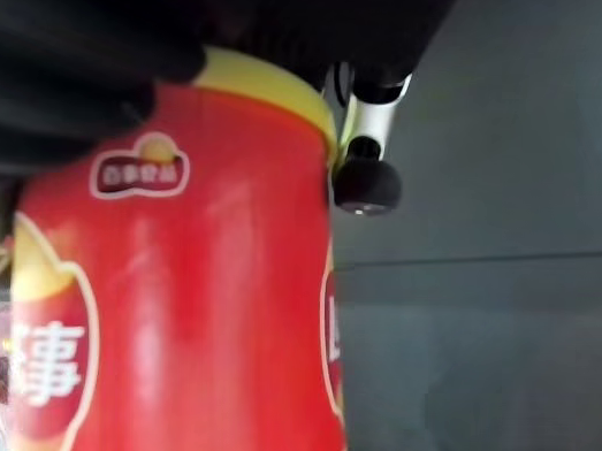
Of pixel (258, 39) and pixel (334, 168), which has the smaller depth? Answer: pixel (258, 39)
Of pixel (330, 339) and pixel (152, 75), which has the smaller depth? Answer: pixel (152, 75)
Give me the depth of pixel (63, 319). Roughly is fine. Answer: ~2 inches
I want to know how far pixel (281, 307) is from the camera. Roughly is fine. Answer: ~3 inches
